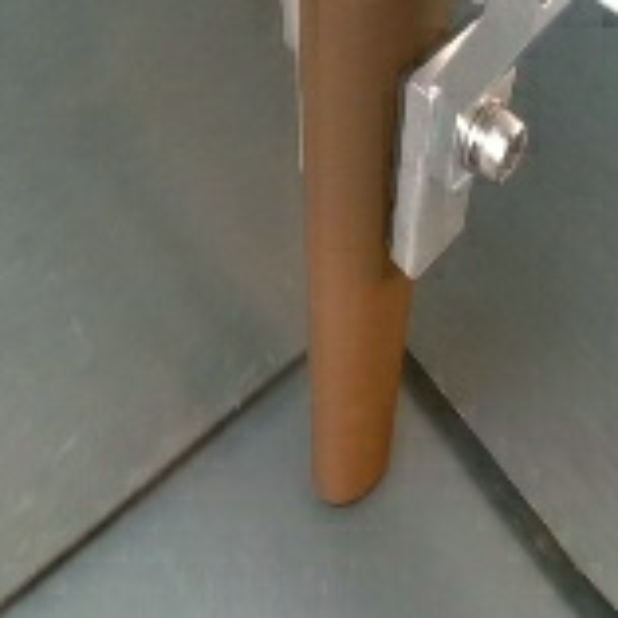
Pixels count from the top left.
[request] Along the viewing direction, how far away is the surface at (616, 340) (millimetres)?
[reply] I'd say 199 mm.
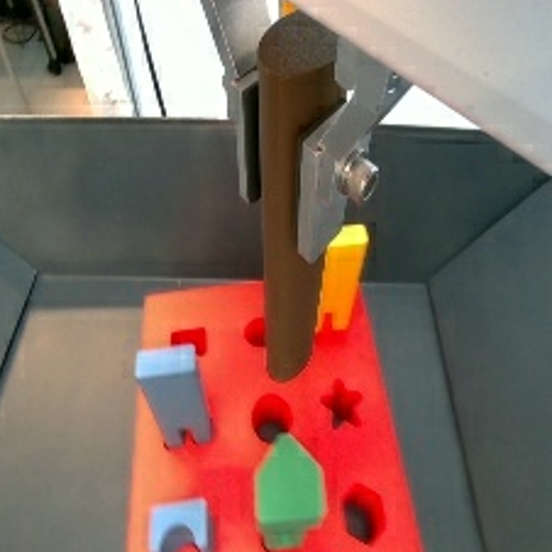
[request] Along the viewing direction, how far away is the surface at (238, 6) (millimetres)?
[reply] I'd say 122 mm.
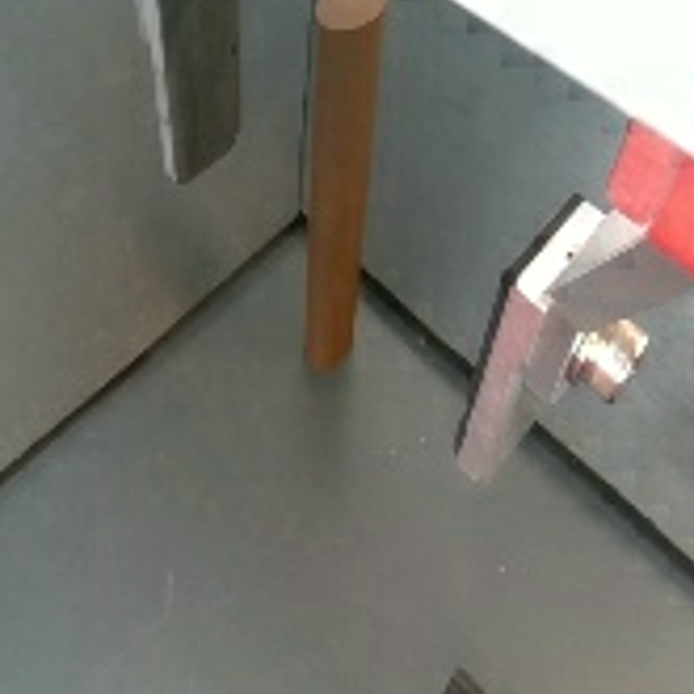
[request] Along the viewing direction, how far away is the surface at (182, 426) (millimetres)?
[reply] I'd say 340 mm.
